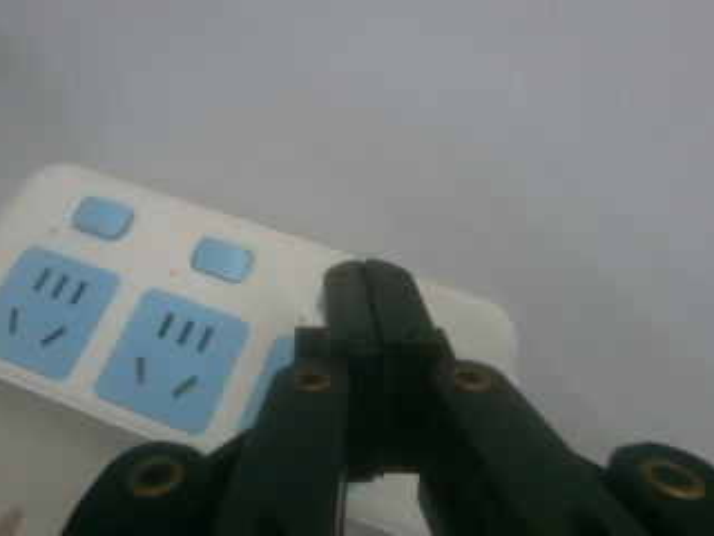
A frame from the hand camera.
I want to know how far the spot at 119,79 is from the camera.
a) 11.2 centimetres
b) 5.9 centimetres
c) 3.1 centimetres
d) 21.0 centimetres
d)
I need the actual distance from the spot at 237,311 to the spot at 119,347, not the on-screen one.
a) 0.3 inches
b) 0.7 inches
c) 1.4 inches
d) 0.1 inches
c)
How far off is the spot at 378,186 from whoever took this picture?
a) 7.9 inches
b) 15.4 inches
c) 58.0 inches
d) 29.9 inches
a)
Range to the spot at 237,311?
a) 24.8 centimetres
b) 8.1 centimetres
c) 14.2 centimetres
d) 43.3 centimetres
c)
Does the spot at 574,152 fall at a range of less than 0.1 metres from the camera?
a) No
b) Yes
a)
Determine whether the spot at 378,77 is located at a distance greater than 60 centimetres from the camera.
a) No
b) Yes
a)
